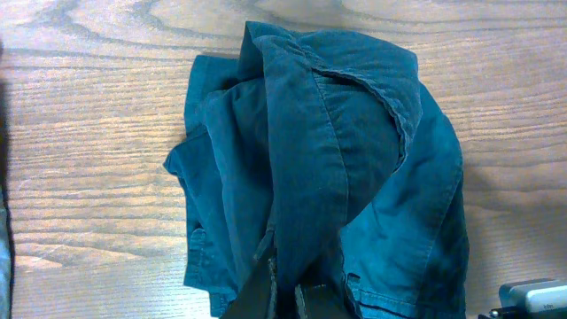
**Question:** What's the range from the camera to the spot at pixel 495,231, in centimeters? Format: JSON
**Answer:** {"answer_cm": 29.0}

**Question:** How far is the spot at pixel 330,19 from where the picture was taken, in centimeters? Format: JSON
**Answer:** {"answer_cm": 30.3}

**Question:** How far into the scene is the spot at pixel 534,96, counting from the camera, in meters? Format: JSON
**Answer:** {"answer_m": 0.304}

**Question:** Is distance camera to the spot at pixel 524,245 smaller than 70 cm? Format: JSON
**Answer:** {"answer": true}

